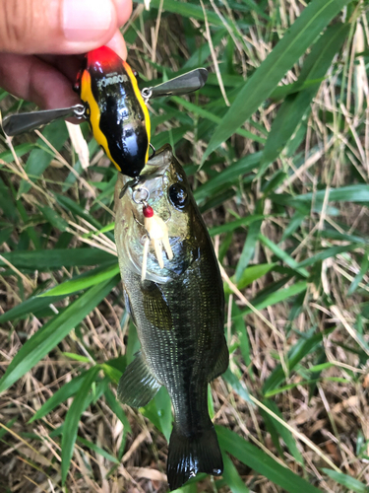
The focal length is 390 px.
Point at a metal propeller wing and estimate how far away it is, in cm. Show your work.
Position in the image: (178, 85)
Edge pixels: (143, 96), (207, 75)
Apparent size = √((207 − 143)² + (96 − 75)²) = 67 px
Actual size ≈ 2.8 cm
Distance = focal length × actual size ÷ apparent size = 390 × 2.8 ÷ 67 = 16.3 cm
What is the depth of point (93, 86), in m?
0.15
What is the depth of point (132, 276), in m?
0.22
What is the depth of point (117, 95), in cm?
14.5
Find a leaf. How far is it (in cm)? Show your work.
Position in the image: (303, 97)
Edge pixels: (258, 174), (340, 24)
Apparent size = √((340 − 258)² + (174 − 24)²) = 171 px
Actual size ≈ 10.4 cm
Distance = focal length × actual size ÷ apparent size = 390 × 10.4 ÷ 171 = 23.7 cm
